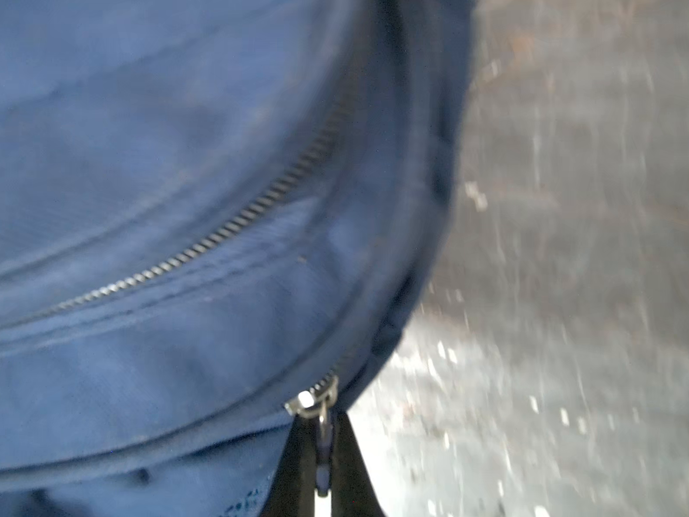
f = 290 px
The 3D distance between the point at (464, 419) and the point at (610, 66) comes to 17.5 centimeters.
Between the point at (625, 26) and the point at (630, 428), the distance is 17.6 centimeters.
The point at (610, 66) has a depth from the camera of 14.9 centimeters.
